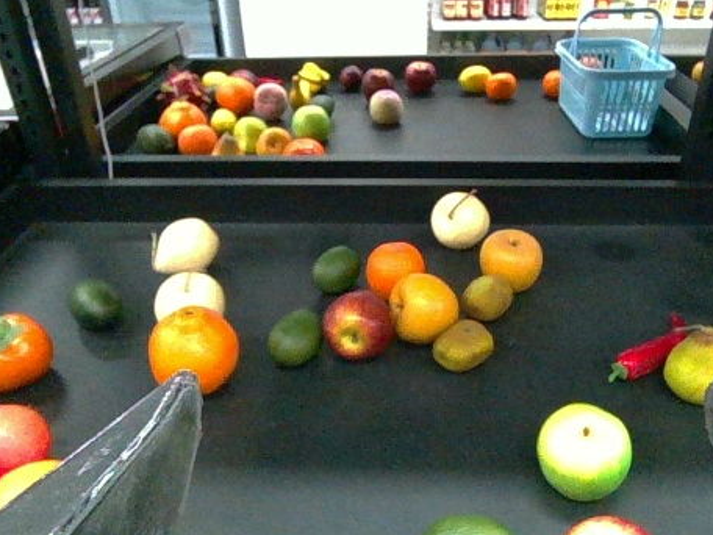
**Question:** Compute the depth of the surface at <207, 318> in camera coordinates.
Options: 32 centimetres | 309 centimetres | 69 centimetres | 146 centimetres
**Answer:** 69 centimetres

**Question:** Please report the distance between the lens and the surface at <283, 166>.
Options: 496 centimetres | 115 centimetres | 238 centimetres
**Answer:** 115 centimetres

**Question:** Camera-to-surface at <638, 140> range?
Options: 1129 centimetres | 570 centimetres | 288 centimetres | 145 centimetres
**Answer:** 145 centimetres

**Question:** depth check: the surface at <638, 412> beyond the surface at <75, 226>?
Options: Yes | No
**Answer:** No

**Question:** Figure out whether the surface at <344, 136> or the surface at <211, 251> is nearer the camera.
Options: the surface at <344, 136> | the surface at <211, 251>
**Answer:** the surface at <211, 251>

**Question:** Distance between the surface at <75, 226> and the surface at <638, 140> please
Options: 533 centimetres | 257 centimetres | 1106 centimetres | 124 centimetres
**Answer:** 124 centimetres

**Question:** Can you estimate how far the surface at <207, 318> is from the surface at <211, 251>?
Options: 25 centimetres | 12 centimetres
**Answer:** 25 centimetres

